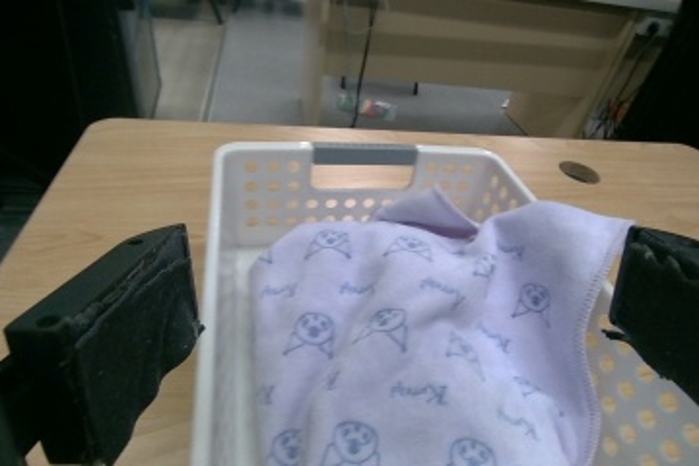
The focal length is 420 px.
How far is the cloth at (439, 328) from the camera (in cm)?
23.3
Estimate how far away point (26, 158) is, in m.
1.162
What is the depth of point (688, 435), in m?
0.187
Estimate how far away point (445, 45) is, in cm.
148.2
